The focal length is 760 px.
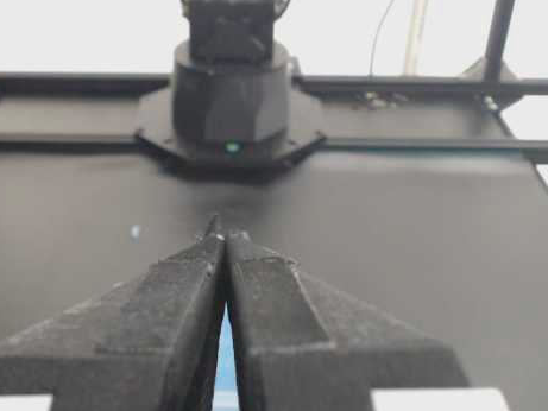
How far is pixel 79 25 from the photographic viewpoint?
3.349 feet

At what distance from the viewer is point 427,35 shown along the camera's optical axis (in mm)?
1038

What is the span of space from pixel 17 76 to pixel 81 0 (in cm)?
23.0

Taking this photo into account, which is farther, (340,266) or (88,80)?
(88,80)

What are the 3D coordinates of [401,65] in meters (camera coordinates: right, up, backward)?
(0.176, 0.193, -1.060)

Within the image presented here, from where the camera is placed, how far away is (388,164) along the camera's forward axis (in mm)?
694

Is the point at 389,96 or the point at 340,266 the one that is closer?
the point at 340,266

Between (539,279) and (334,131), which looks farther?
(334,131)

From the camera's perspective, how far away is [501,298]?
1.700ft

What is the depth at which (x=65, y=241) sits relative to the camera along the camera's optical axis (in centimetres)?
55.8

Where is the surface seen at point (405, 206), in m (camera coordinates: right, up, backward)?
(0.108, -0.001, -0.627)

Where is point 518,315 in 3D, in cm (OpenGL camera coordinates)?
(16.1, -7.2, -50.4)

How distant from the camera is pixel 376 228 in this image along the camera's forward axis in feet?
1.94

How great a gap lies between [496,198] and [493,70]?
0.906ft

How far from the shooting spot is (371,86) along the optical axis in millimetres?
848

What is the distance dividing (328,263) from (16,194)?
10.56 inches

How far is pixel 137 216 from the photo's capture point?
594 mm

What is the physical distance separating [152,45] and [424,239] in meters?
0.59

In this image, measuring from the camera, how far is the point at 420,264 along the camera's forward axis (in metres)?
0.55

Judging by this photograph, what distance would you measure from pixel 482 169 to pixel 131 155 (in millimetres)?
318

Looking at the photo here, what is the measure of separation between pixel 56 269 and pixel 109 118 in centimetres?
26.9
